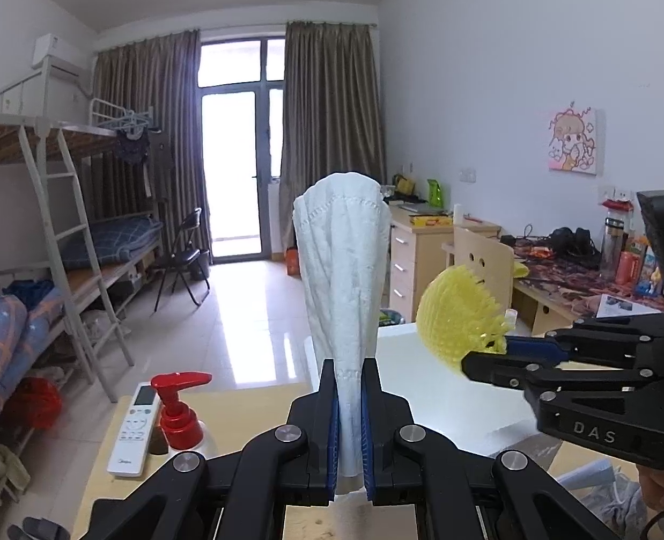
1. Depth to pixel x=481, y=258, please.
Around 102.3 centimeters.
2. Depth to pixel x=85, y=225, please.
Around 144.5 centimeters.
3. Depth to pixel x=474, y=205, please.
Around 199.8 centimeters.
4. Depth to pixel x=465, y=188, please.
Around 208.7 centimeters.
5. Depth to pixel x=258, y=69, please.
Around 321.4 centimeters.
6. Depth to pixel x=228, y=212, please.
Around 362.6 centimeters.
